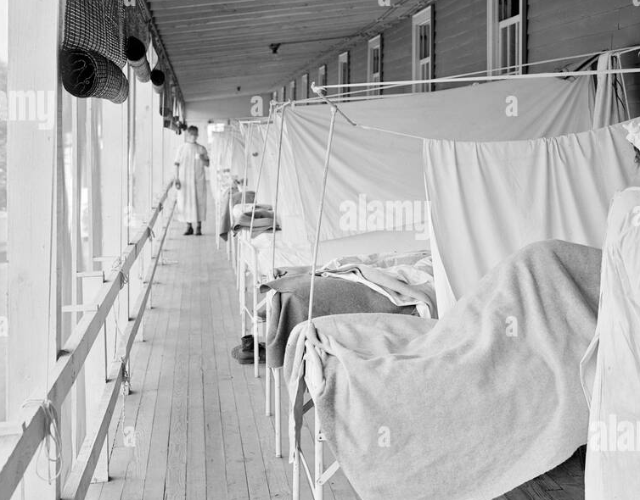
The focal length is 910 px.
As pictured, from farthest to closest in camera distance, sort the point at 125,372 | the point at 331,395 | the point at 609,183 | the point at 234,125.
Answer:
the point at 234,125 > the point at 125,372 > the point at 609,183 > the point at 331,395

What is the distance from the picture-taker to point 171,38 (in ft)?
32.9

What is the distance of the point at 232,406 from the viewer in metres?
5.47

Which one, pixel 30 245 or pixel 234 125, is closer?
pixel 30 245

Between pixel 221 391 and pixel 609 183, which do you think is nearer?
pixel 609 183

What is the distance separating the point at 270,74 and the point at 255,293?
11059 mm

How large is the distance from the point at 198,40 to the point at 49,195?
751cm

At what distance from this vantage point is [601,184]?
14.0ft

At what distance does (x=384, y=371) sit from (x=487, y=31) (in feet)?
16.3

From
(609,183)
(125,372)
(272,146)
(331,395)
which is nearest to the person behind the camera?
(331,395)

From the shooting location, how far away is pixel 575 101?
17.5ft

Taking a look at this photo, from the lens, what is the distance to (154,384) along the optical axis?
601 cm

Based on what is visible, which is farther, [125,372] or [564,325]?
[125,372]

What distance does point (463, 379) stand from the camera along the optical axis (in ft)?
10.3

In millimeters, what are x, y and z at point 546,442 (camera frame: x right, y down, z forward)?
(793, 678, 3153)

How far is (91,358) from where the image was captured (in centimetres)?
503

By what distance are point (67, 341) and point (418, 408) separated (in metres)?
1.30

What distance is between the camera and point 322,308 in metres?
4.63

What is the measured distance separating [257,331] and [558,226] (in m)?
2.20

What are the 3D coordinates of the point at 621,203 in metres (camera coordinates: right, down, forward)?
(0.96, -0.15, 2.86)

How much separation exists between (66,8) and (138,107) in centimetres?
779

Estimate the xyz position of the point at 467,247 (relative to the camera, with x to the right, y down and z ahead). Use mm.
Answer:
(684, -14, 4204)

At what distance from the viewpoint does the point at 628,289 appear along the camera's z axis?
9.25 ft
